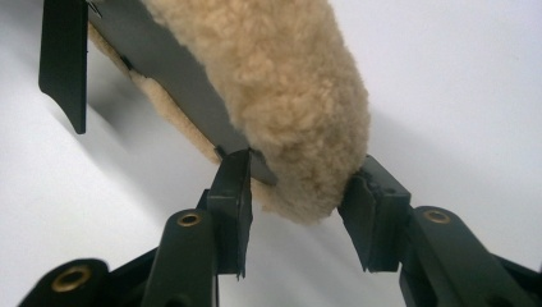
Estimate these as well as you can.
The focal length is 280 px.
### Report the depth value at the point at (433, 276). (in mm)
57 millimetres

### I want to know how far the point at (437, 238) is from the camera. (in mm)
62 millimetres

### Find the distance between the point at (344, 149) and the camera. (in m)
0.082 metres

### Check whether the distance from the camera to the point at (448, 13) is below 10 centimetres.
no

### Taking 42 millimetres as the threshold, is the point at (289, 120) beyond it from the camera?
yes

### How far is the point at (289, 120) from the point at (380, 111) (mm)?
120 millimetres

